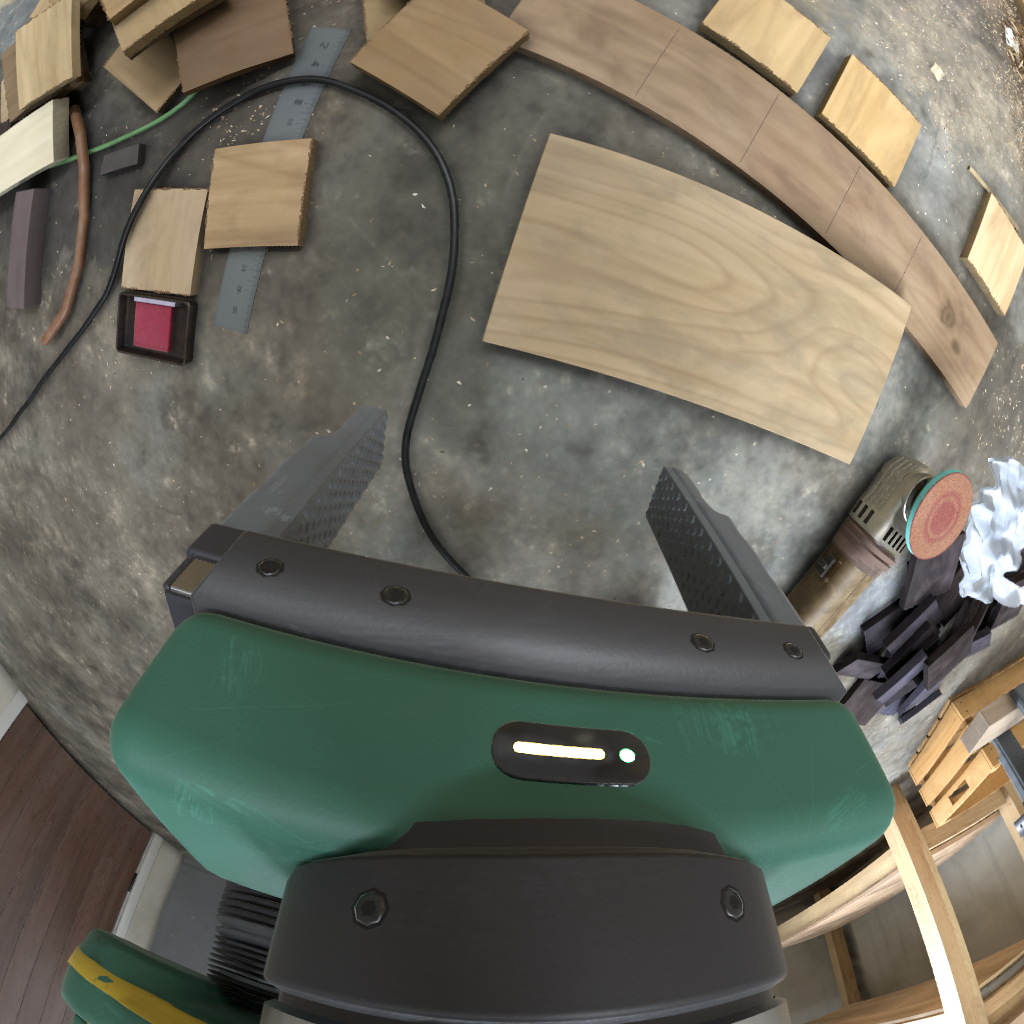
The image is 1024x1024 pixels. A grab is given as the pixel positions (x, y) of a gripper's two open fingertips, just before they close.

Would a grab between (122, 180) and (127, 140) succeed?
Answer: Yes

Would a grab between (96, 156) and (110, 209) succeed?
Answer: No

